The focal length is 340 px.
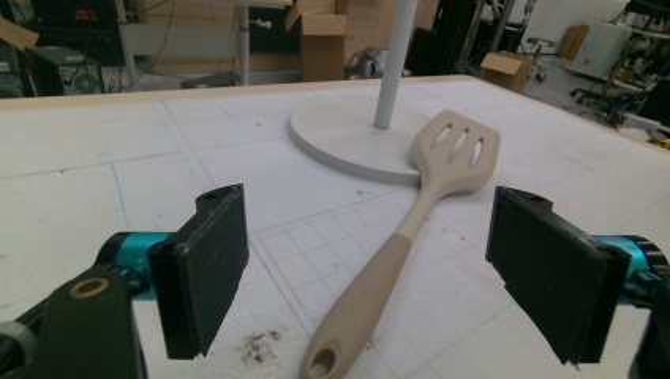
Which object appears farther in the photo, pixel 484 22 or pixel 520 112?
pixel 484 22

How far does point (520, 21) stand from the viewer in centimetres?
377.7

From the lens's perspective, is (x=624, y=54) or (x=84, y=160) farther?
(x=624, y=54)

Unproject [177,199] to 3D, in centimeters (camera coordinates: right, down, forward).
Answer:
(-11.5, 0.7, 25.0)

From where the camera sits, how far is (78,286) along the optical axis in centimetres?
6.1

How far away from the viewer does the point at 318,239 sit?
0.773 feet

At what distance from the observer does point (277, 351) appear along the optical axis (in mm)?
165

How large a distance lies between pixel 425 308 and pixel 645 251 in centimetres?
14.0

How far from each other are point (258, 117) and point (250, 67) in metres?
2.40

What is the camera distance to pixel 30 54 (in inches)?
56.58

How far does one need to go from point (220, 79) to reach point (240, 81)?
27.5cm

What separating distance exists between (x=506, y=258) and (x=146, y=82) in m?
2.58

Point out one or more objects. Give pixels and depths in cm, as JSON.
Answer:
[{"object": "spatula", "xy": [395, 253], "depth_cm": 22.3}]

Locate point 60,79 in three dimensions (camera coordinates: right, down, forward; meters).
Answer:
(-1.134, -0.454, 1.404)

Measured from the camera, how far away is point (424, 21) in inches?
126.78

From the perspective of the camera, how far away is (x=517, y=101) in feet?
2.03

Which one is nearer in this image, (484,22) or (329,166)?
(329,166)

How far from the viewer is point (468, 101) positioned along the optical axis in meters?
0.57
